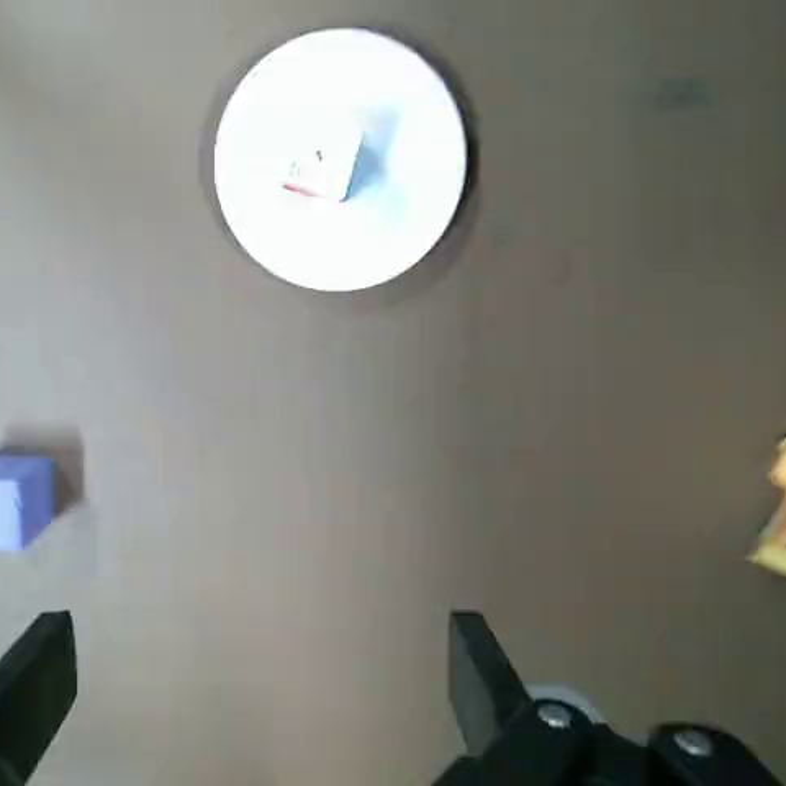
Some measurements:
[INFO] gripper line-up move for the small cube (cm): 2 to the right and 18 up
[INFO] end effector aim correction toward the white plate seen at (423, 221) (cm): 10 to the right and 15 up
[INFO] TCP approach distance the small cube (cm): 30
